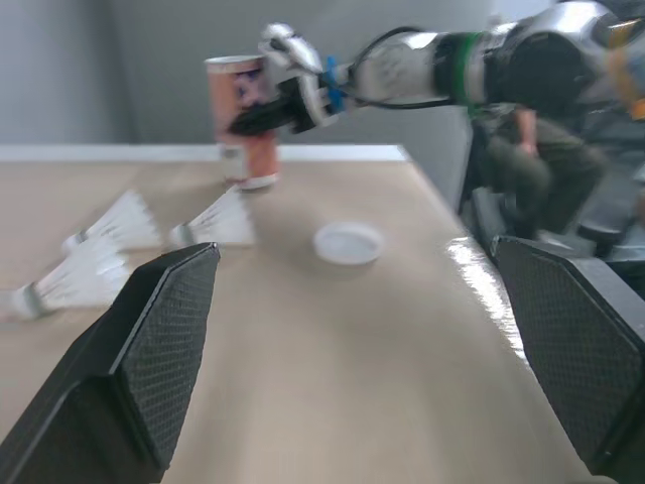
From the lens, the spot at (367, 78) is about 407 mm away.
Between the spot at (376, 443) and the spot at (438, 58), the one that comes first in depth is the spot at (376, 443).
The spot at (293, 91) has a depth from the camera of 434 mm.
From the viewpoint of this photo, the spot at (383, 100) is 412 mm away.
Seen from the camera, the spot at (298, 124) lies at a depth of 453 mm.
